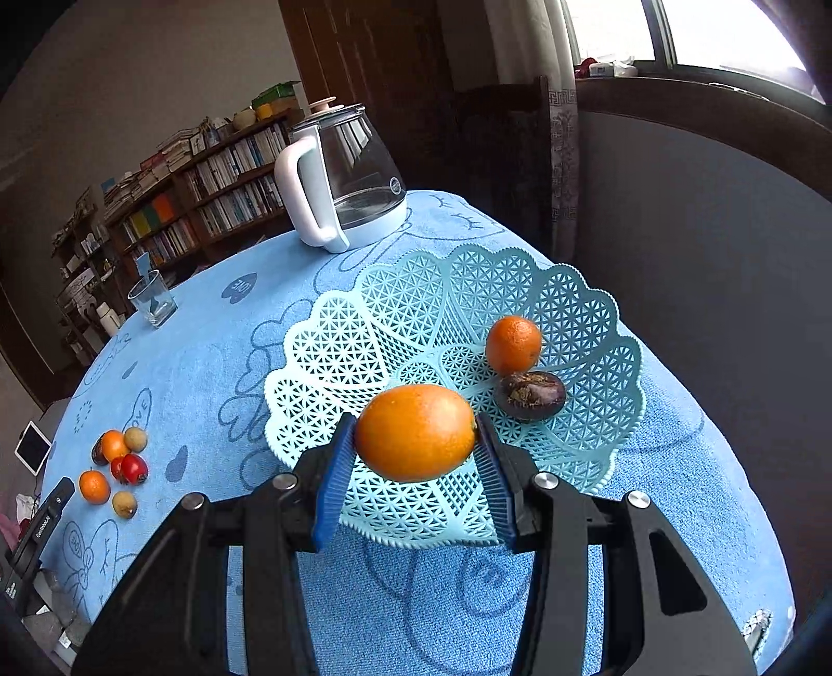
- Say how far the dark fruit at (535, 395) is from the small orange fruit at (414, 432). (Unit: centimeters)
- ~8.8 cm
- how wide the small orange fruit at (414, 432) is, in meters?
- That'd be about 0.042 m.
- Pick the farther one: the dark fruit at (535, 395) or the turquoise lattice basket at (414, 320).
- It's the turquoise lattice basket.
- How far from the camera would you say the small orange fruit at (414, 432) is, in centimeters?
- 10.1 cm.
